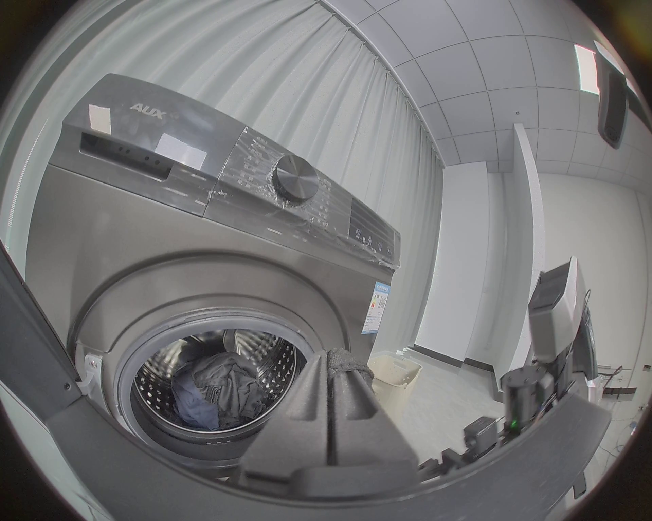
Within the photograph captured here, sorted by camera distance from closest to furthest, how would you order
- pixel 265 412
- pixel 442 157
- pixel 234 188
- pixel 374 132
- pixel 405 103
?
pixel 234 188 → pixel 265 412 → pixel 374 132 → pixel 405 103 → pixel 442 157

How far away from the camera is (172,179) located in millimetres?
124

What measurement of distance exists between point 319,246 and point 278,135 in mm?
772

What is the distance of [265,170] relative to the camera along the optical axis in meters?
0.181

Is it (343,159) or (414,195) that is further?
(414,195)

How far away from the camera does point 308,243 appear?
230mm

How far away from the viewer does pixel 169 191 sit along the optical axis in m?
0.125

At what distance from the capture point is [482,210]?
1928mm

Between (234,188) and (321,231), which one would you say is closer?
(234,188)

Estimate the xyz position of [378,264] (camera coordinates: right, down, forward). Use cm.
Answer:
(10.1, 0.9, 33.6)

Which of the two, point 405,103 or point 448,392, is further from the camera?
point 405,103

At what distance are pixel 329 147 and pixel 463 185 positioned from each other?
8.291ft

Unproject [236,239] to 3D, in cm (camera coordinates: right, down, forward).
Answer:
(-9.4, -2.1, 17.4)

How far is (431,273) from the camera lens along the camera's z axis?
2.206 m

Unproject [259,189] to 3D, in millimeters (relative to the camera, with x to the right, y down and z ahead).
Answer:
(-72, -75, 176)

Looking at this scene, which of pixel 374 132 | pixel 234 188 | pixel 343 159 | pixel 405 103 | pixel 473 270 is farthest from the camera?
pixel 473 270

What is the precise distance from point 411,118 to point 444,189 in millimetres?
1296

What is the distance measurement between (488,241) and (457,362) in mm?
1610

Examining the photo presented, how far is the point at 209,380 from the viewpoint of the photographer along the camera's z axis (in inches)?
11.90

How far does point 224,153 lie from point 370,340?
1.345 feet

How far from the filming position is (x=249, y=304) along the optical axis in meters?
0.203

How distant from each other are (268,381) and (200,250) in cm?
37.9

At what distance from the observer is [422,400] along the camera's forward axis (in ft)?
3.106
